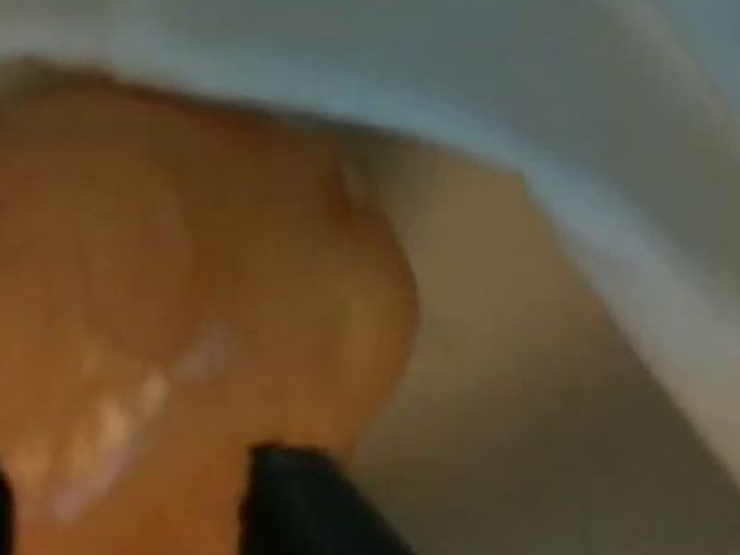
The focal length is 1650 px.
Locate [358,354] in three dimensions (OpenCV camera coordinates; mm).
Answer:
(-1, 9, 191)

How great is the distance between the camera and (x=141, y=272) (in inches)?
7.00

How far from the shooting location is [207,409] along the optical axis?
180 millimetres

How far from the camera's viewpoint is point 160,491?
0.595 feet

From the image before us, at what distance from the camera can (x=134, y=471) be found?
17.9cm

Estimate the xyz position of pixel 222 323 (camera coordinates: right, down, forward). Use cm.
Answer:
(-1.6, 0.5, 18.0)

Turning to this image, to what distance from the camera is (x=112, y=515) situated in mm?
180

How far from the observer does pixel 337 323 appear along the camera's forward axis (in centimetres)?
18.9

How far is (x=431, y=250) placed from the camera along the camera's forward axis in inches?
9.35

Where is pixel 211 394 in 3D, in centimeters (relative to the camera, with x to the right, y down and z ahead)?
(-1.7, 1.3, 18.0)

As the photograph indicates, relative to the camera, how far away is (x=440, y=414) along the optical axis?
241 mm

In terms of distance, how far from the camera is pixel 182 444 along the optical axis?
179 millimetres

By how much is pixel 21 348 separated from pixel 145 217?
20 mm
